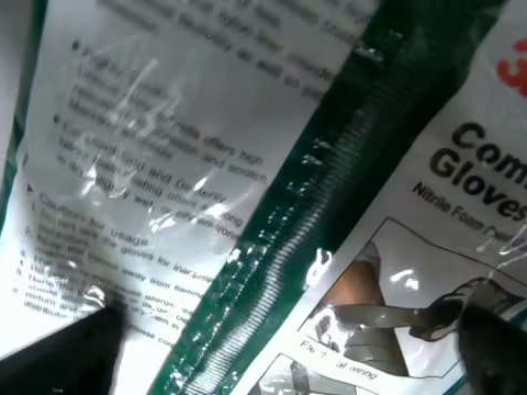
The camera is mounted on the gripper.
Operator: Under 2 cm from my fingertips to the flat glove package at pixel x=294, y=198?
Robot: No
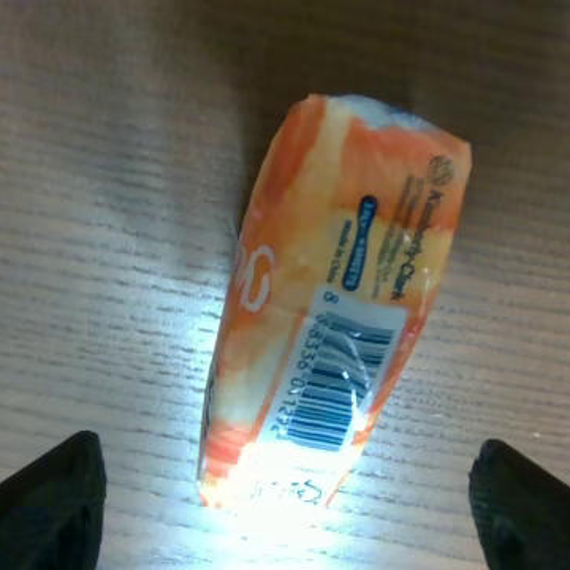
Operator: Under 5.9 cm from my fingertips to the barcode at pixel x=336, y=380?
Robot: Yes
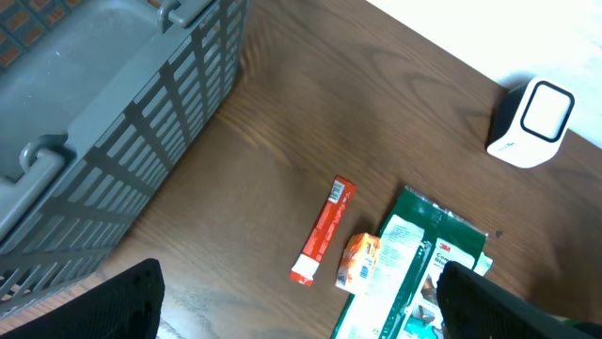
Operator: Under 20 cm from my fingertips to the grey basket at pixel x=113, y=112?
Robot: Yes
